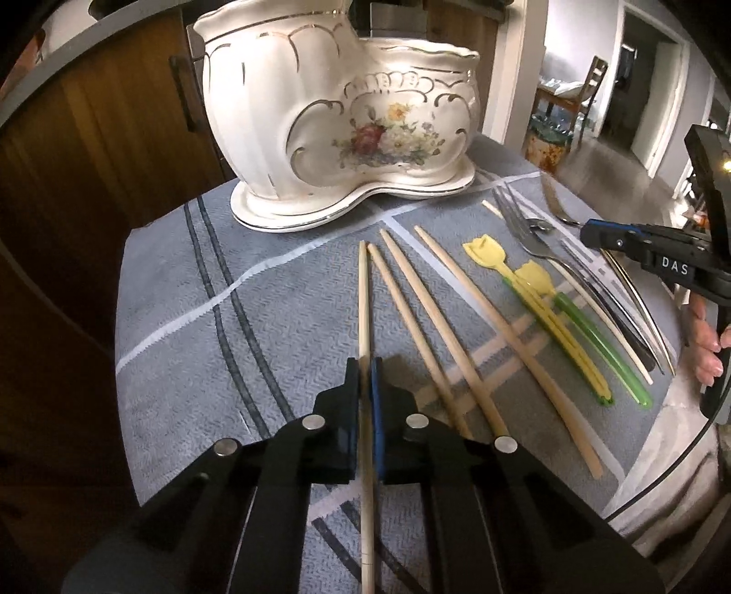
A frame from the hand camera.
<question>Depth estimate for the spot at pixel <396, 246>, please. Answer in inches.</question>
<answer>6.8 in</answer>
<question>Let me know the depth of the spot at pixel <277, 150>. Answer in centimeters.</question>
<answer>12.0 cm</answer>
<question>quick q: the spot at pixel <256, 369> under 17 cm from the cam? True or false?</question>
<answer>true</answer>
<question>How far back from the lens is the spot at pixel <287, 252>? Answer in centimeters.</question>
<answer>17.5 cm</answer>
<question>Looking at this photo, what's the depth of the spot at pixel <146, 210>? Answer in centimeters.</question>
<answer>38.8 cm</answer>
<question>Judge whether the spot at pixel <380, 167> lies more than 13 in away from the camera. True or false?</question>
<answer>false</answer>
